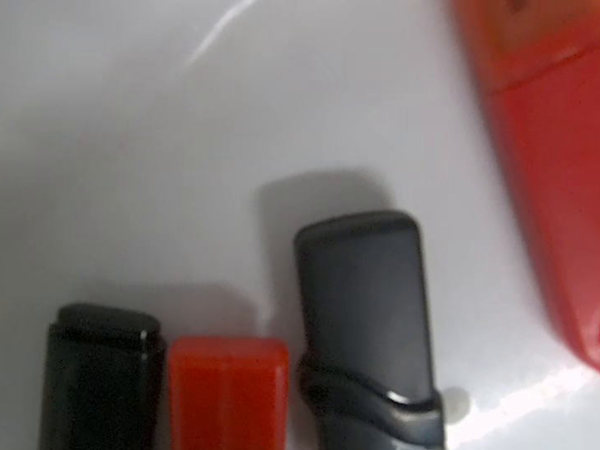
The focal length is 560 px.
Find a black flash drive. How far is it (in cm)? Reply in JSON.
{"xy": [370, 393], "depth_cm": 8.1}
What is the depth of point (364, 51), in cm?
7.9
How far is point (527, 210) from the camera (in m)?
0.08
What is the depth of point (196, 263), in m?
0.09
